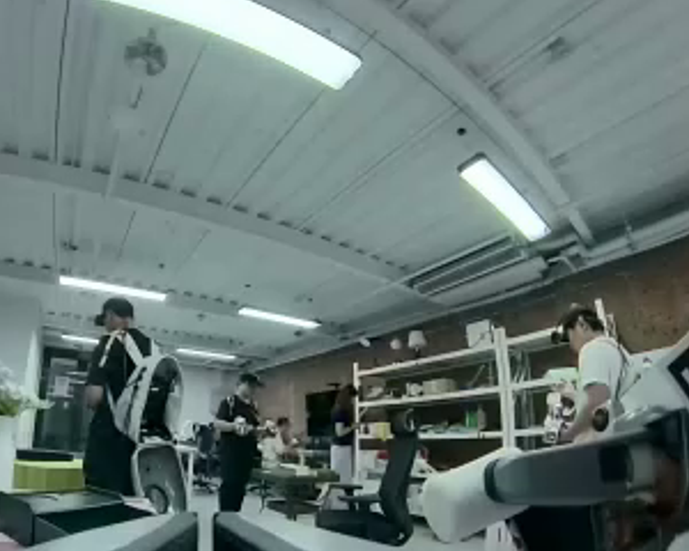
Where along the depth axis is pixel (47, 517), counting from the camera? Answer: approximately 0.35 m
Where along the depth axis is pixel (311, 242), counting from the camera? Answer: approximately 3.48 m
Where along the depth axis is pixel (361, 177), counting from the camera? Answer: approximately 2.90 m
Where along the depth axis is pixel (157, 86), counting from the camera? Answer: approximately 1.79 m
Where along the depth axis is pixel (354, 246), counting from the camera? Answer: approximately 3.86 m
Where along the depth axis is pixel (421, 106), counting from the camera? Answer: approximately 2.34 m
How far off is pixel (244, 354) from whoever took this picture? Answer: approximately 4.70 m
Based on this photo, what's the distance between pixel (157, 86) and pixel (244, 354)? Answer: approximately 3.72 m
